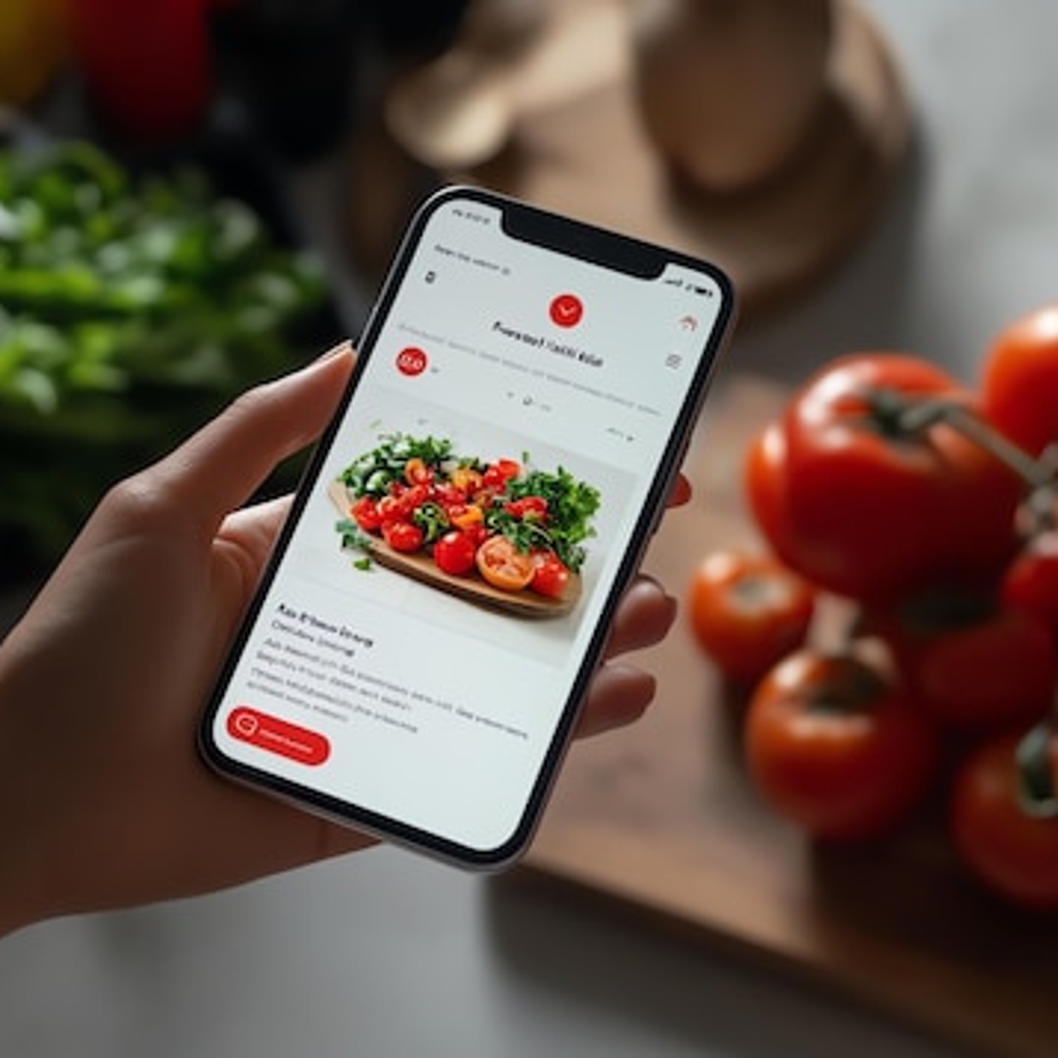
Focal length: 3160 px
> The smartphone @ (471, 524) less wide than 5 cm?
no
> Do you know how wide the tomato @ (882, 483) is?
approximately 7.2 cm
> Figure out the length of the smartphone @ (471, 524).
approximately 14.6 cm
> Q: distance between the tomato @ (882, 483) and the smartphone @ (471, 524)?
approximately 14.6 cm
